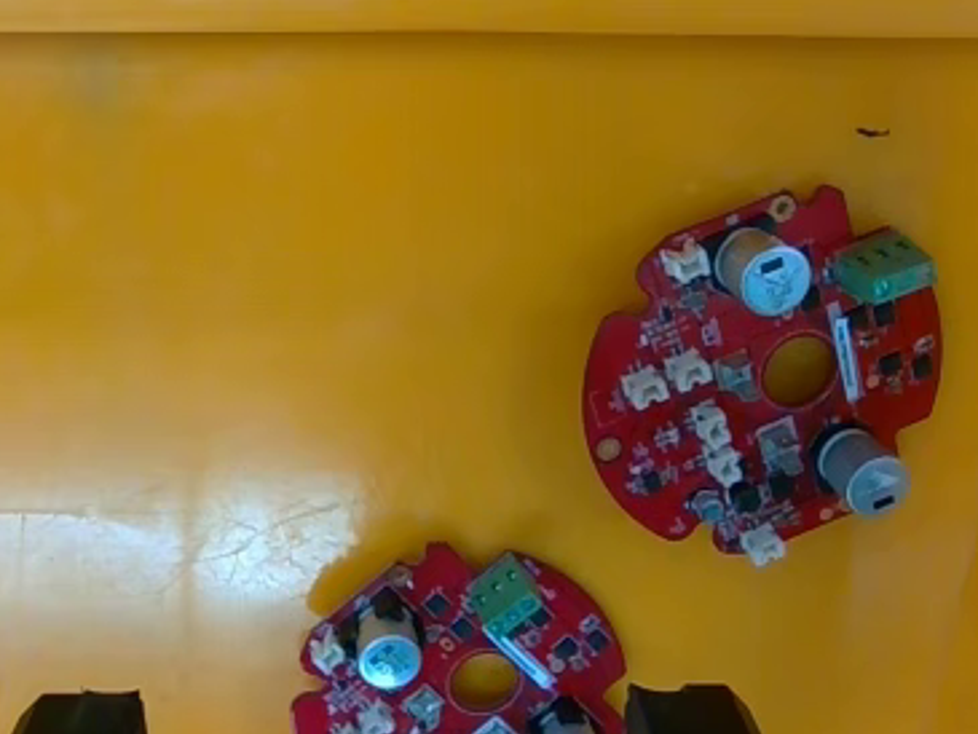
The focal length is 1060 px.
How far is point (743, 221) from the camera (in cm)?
24.0
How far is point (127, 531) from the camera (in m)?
0.28
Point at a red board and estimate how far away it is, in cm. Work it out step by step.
Position in the image: (657, 470)
Edges: (617, 502), (844, 293)
Size in pixels = sqrt((844 - 617)^2 + (502 - 293)^2) = 309 px
True size: about 7.4 cm
Distance from the camera = focal length * true size / size in pixels = 1060 * 7.4 / 309 = 25.4 cm
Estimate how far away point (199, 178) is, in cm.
24.5
